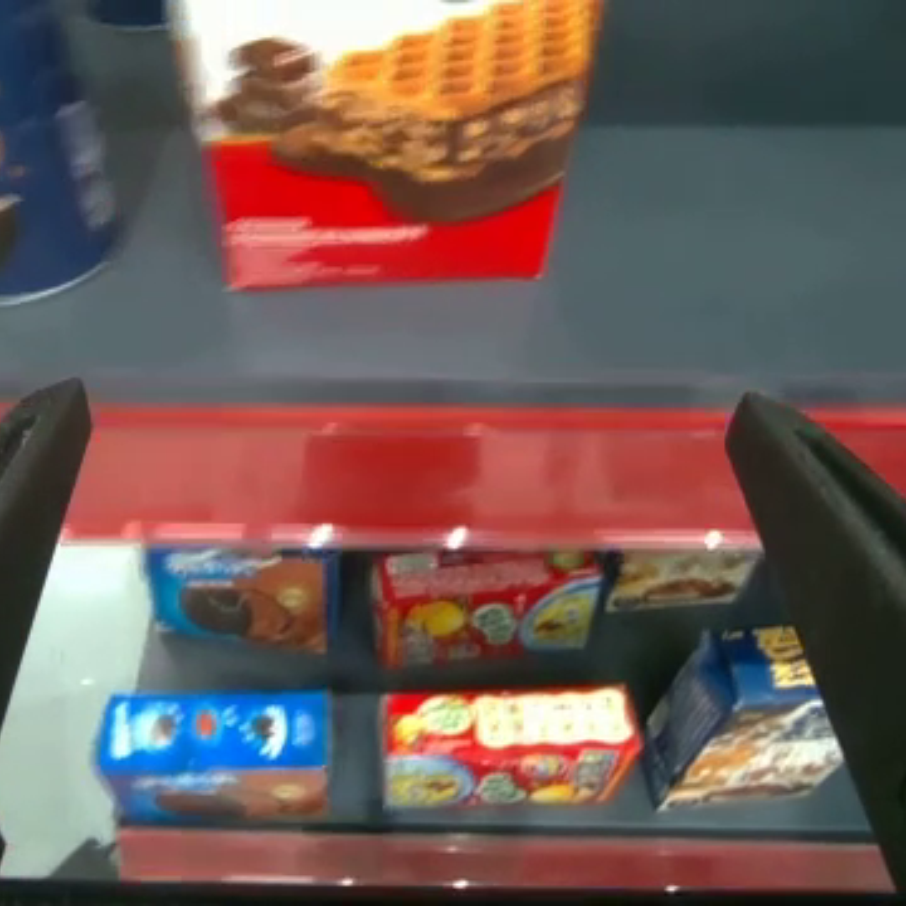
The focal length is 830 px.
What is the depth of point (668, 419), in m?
0.210
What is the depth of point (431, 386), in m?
0.211
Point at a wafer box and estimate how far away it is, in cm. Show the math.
Location: (383, 109)
Opposite edges: (202, 144), (570, 144)
Apparent size = 570 - 202 = 368 px
Real size ≈ 9.1 cm
Depth = focal length × real size / apparent size = 830 × 9.1 / 368 = 20.5 cm
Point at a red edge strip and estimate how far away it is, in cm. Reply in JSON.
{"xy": [250, 474], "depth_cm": 21.6}
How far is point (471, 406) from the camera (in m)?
0.213
